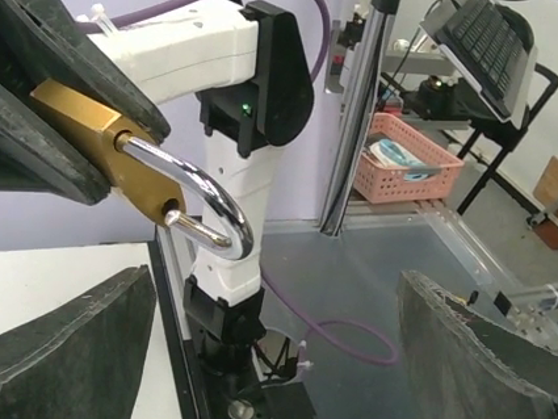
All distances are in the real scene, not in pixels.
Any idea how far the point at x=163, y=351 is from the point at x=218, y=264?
0.211 meters.
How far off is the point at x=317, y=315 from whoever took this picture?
0.827 meters.
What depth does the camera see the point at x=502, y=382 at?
0.075 meters.
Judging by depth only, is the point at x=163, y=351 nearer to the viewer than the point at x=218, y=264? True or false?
False.
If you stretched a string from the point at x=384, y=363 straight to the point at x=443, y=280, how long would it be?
0.235 meters.
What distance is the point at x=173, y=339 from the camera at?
0.750 meters.
